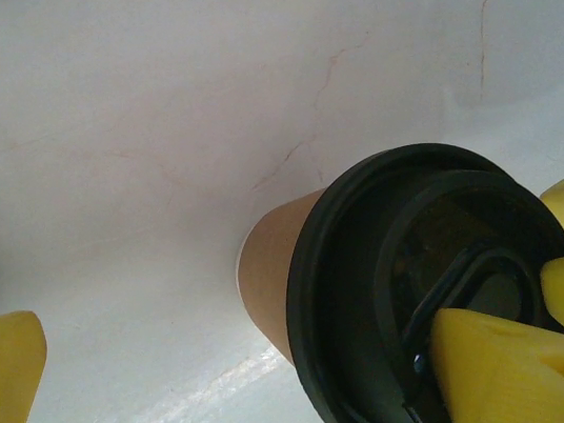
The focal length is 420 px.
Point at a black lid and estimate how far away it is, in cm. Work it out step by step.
Location: (423, 230)
Opposite edges: (288, 287), (540, 287)
Size in pixels = 540 - 288 = 252 px
Physical size ≈ 6.7 cm
Depth = focal length × physical size / size in pixels = 420 × 6.7 / 252 = 11.2 cm
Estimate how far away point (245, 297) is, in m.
0.180
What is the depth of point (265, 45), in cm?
20.8
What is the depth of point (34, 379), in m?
0.092
